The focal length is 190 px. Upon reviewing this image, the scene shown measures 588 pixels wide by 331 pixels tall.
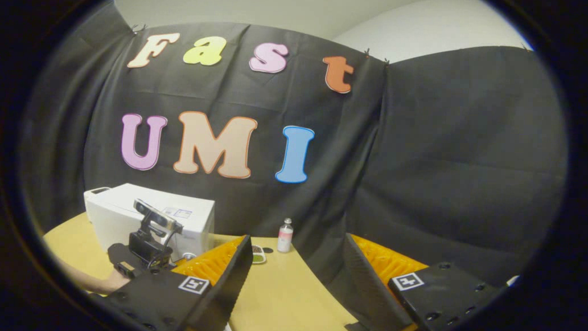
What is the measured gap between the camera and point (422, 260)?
51.6cm

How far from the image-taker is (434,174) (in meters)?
0.588

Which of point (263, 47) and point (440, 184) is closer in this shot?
point (440, 184)

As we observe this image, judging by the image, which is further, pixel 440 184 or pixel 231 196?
pixel 231 196

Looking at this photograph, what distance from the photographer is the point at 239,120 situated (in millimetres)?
803

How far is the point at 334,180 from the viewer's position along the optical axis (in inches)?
37.92

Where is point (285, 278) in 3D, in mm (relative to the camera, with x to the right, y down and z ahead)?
(-34, 480, 558)

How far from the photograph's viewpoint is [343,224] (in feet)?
3.292

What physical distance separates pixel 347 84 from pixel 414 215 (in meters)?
0.858

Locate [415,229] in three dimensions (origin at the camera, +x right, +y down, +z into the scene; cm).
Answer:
(51.1, 31.1, 60.3)

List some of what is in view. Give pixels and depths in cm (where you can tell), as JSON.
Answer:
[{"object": "microwave", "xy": [114, 223]}, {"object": "plate", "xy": [258, 256], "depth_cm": 67.2}, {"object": "bottle", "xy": [284, 235], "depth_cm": 74.5}]

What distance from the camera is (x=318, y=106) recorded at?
90.3 cm

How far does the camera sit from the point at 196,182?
0.765 m

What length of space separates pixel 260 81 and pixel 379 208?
37.16 inches

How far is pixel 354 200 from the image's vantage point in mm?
981

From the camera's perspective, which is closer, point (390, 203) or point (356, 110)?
point (390, 203)

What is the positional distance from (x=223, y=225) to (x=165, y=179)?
38.8 cm

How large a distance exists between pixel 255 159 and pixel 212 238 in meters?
0.449
